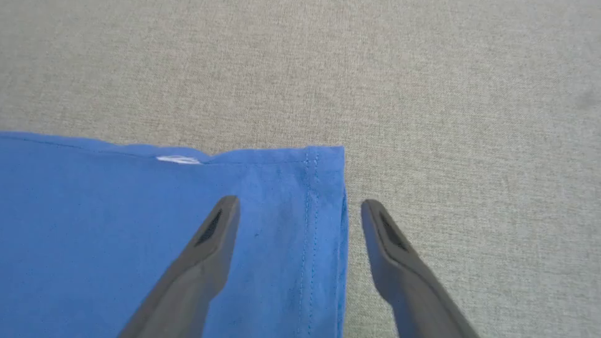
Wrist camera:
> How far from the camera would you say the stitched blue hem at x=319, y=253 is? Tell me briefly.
That's 0.147 m.
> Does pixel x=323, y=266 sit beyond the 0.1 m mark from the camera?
Yes.
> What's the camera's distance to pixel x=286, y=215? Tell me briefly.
Pixel x=286, y=215 sits about 0.154 m away.
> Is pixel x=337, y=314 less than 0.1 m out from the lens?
No.
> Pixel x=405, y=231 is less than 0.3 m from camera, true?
Yes.
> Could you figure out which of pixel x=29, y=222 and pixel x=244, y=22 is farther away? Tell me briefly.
Farther: pixel x=244, y=22
